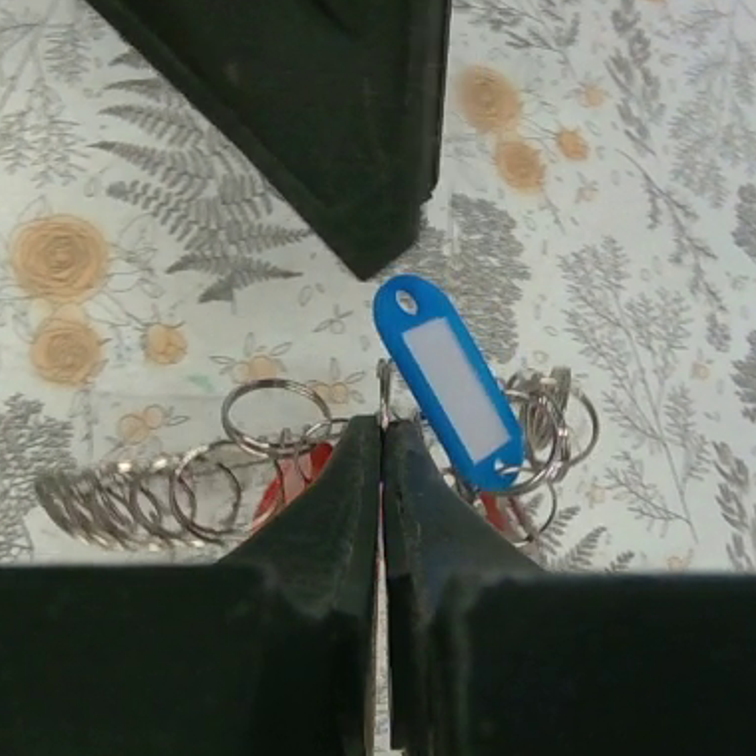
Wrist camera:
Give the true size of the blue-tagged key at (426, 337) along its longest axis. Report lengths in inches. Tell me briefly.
The span of the blue-tagged key at (426, 337) along its longest direction is 1.9 inches.
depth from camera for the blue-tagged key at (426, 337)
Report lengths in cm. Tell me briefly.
Measured from the camera, the blue-tagged key at (426, 337) is 16.0 centimeters away.
